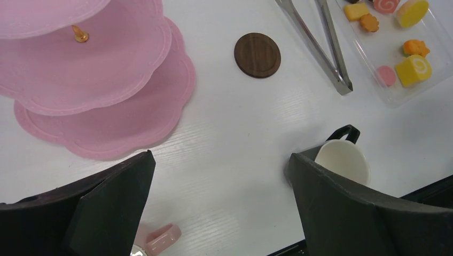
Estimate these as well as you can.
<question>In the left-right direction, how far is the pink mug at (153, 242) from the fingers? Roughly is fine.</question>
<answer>left 3 inches</answer>
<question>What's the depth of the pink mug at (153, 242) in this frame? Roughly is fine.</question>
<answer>about 10 inches</answer>
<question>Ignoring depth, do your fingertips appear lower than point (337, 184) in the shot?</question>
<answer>no</answer>
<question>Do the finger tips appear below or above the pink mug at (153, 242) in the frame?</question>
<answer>above</answer>
